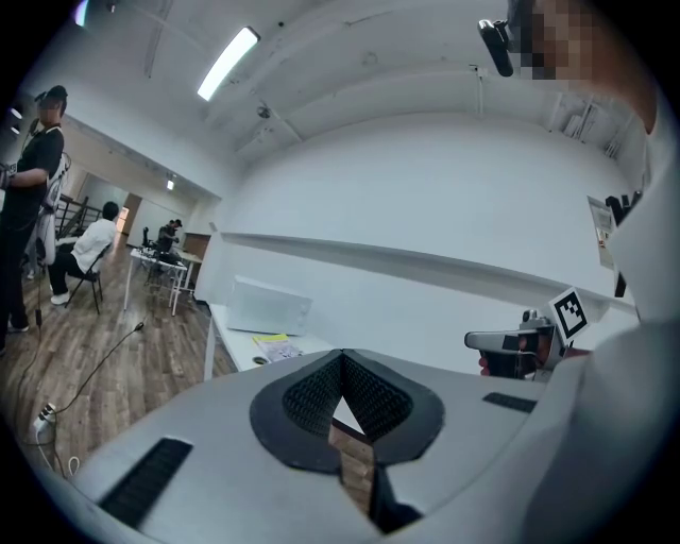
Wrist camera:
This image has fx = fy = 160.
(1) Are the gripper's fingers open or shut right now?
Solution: They look closed, touching at the tips.
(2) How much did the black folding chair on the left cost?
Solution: Can't tell from the photo.
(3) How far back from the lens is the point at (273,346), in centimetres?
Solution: 67.3 centimetres
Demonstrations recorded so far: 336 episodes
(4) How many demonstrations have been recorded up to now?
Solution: So far, 336 episodes have been recorded.
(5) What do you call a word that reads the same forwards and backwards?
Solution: A palindrome.
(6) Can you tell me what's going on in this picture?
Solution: A fisheye view over a gripper with black textured fingers shows a white-walled room with a wood-look floor, where several people are standing or sitting near tables.
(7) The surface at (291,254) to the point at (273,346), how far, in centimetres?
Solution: 114.0 centimetres
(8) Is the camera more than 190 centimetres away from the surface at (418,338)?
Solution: Nope
